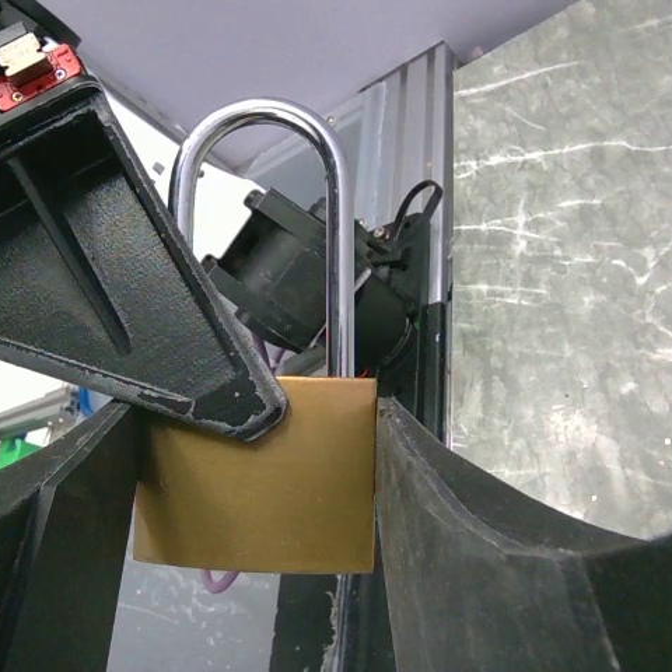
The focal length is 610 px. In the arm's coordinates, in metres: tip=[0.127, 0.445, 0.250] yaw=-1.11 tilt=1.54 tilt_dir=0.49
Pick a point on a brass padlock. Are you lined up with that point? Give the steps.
Brass padlock: at (259, 504)
Spot straight below the gripper: (257, 409)
Offset right in the picture: about -0.001 m
Offset up in the picture: about -0.023 m
Picture right, in the arm's axes = (cos(yaw), sin(yaw)) = (cos(-1.11), sin(-1.11)) = (0.445, -0.896)
Picture up, in the arm's axes = (-sin(yaw), cos(yaw)) = (0.896, 0.445)
Move = offset right * picture right + offset up * picture up = -0.001 * (0.445, -0.896) + (-0.023) * (0.896, 0.445) = (-0.021, -0.009) m
New position = tip + move = (0.127, 0.445) + (-0.021, -0.009) = (0.106, 0.436) m
Distance to move = sqrt((-0.021)^2 + (-0.009)^2) = 0.023 m
Lined up (within 0.02 m)? 0.023 >= 0.02, so no
